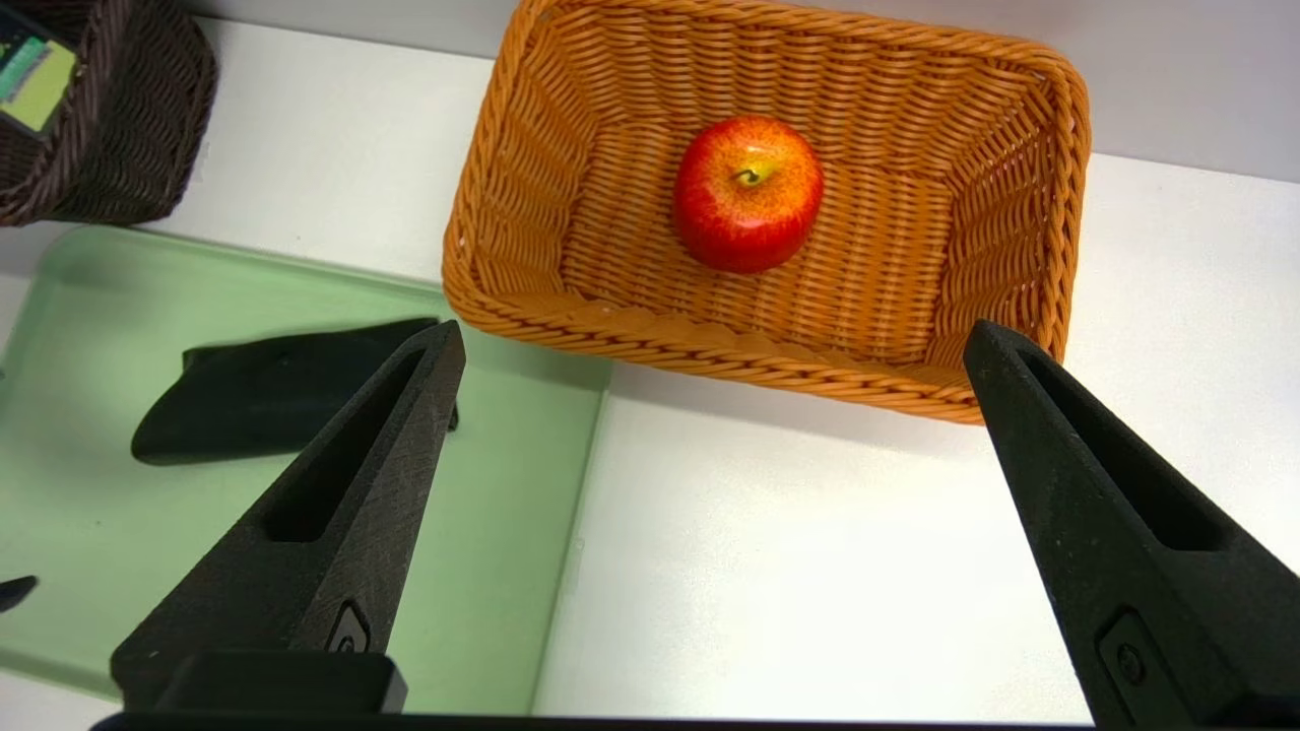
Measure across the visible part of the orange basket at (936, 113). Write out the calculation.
Actual size ≈ 29.4 cm
Endpoints: (474, 138), (1076, 246)
Size in the image = √((1076 - 474)² + (246 - 138)²) = 612 px
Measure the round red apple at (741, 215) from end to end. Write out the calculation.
Actual size ≈ 7.9 cm
Endpoints: (728, 271), (766, 118)
Size in the image = √((766 - 728)² + (271 - 118)²) = 158 px
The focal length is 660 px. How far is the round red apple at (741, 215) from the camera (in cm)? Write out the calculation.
Depth = focal length × actual size / size in the image = 660 × 7.9 / 158 = 33.0 cm
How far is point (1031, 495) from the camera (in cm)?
9.6
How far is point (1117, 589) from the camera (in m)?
0.076
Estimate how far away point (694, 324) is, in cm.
37.6
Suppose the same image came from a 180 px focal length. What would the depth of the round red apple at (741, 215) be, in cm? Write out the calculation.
Depth = focal length × actual size / size in the image = 180 × 7.9 / 158 = 9.0 cm
